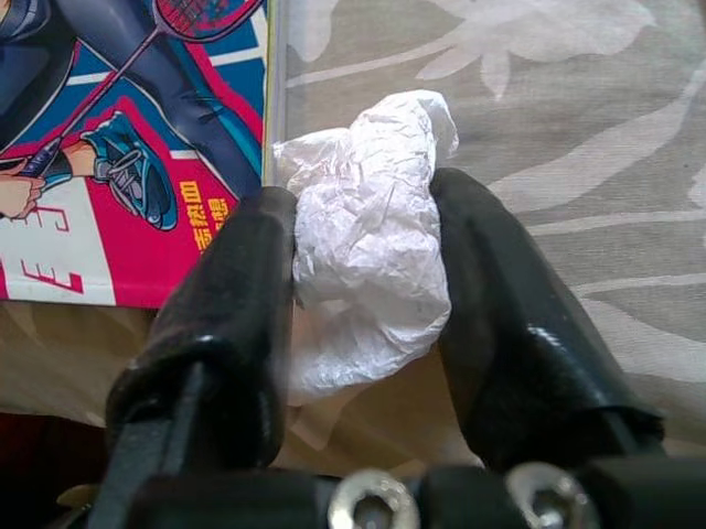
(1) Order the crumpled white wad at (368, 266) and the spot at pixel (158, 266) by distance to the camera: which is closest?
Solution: the crumpled white wad at (368, 266)
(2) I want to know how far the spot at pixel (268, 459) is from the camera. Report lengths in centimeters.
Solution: approximately 6.9cm
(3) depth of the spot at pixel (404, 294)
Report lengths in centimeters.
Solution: approximately 7.2cm
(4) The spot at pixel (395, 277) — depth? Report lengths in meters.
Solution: approximately 0.071m
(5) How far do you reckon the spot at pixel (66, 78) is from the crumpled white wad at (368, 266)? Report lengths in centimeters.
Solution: approximately 12.1cm
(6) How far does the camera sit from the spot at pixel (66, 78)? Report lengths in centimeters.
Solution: approximately 13.2cm
